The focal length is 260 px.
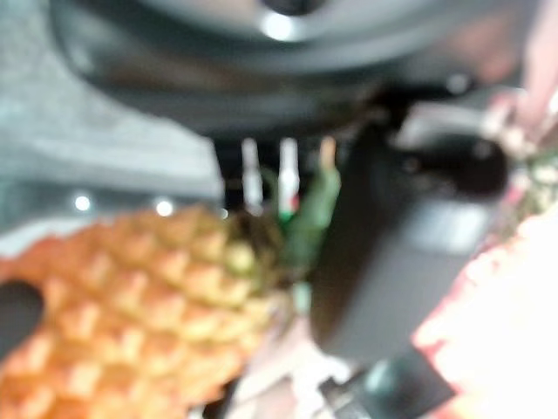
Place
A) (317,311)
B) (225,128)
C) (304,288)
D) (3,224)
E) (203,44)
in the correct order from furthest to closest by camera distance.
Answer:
1. (3,224)
2. (304,288)
3. (317,311)
4. (225,128)
5. (203,44)

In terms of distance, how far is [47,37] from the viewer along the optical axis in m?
0.343

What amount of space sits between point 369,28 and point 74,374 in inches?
5.25

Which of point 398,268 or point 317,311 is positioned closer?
point 398,268

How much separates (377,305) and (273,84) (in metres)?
0.055

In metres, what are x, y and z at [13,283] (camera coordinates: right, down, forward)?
(-0.099, 0.022, 0.092)

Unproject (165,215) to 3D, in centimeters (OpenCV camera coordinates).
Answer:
(-5.9, -0.2, 12.4)

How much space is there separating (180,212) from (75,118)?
0.460 meters

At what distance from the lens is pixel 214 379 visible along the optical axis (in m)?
0.122

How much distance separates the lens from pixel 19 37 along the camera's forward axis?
0.328 metres

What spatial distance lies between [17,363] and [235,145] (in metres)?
0.113

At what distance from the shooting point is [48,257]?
0.360 feet

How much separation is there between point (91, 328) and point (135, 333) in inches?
0.61

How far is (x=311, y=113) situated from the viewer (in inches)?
2.31

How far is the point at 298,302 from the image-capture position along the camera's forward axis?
0.138 meters

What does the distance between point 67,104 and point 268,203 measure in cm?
46.8

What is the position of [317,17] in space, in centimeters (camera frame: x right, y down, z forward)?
(0.4, -3.0, 3.9)

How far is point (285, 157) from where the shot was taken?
0.455 ft

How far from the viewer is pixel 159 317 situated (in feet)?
0.336

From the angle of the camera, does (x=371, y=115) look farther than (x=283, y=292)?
No

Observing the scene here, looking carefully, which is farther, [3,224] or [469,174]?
[3,224]

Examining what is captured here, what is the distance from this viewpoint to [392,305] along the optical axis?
6.4cm

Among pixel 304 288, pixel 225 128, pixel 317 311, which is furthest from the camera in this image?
pixel 304 288
